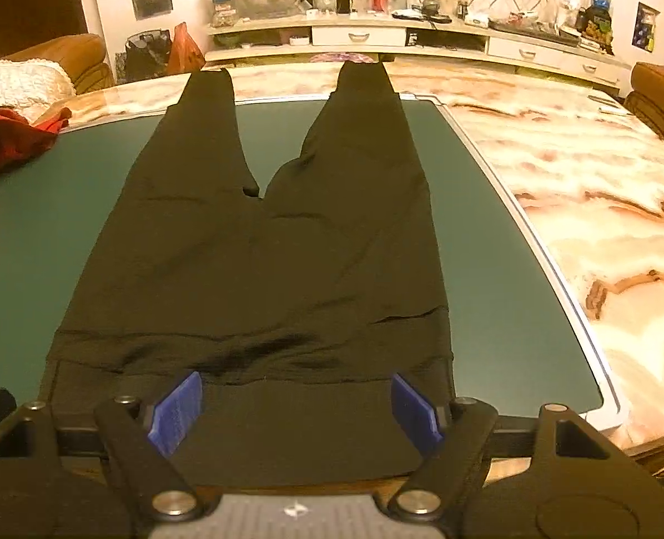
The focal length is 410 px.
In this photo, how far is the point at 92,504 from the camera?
0.047 m

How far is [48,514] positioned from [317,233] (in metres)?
0.321

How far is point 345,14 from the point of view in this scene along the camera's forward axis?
72.88 inches

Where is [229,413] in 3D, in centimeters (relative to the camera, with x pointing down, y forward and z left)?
(8.9, 23.9, 6.3)

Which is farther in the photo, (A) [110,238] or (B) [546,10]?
(B) [546,10]

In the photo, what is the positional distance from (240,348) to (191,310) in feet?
0.181

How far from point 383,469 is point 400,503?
17.6 cm

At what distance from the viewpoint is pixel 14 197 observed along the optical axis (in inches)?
18.19

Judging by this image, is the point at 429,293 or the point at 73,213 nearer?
the point at 429,293

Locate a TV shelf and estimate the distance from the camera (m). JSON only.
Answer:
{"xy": [406, 36], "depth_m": 1.799}

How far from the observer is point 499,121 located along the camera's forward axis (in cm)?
60.2

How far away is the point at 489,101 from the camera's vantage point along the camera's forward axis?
2.177ft

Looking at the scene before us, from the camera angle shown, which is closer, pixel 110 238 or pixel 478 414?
pixel 478 414

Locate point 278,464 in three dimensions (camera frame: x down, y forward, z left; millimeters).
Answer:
(110, 213, 29)

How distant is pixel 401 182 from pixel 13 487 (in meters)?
0.397

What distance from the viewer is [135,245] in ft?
1.170

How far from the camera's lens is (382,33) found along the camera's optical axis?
179.7 cm

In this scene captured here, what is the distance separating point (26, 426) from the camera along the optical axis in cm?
6.9

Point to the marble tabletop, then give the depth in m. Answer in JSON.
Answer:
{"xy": [600, 211], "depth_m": 0.437}
